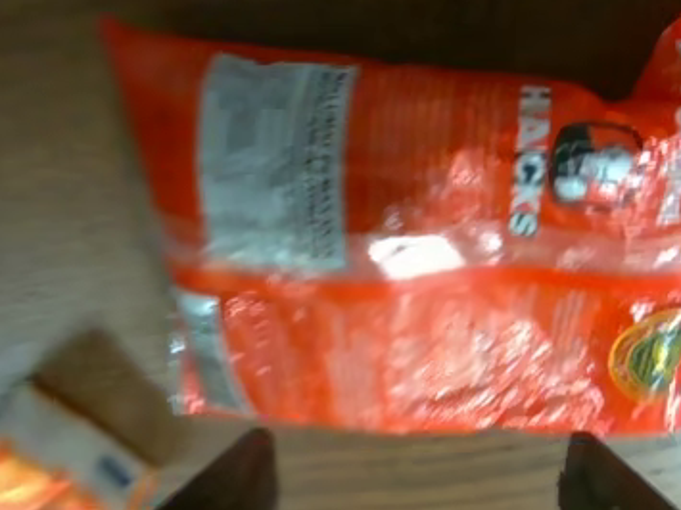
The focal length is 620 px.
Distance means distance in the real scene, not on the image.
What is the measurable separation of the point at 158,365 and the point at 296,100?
11.1 cm

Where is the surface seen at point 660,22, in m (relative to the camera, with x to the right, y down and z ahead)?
(0.074, -0.054, 0.134)

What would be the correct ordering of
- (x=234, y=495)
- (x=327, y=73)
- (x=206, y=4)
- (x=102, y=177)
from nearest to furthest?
(x=234, y=495) < (x=327, y=73) < (x=206, y=4) < (x=102, y=177)

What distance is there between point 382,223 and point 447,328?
0.097 ft

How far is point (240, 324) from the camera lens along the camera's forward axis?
0.485 ft

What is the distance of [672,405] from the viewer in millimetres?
144

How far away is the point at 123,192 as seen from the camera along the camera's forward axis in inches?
7.06

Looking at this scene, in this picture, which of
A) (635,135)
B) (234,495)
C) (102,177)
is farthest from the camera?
(102,177)

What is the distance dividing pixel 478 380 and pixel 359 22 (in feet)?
0.295

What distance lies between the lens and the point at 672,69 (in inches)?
4.36

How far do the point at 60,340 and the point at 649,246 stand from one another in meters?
0.174

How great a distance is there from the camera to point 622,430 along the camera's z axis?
0.483 ft

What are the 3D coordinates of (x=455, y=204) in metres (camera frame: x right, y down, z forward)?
(0.023, -0.010, 0.123)

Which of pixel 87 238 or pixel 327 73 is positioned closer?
pixel 327 73

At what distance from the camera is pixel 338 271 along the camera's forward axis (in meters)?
0.136

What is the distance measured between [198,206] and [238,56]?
0.109 ft

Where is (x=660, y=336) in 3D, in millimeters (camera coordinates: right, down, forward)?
(73, 19, 134)

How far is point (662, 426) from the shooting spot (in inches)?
5.79

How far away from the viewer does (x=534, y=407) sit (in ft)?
0.480

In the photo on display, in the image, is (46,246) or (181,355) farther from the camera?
(46,246)

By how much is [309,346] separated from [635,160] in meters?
0.081

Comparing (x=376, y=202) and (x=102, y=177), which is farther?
(x=102, y=177)

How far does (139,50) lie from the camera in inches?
5.58
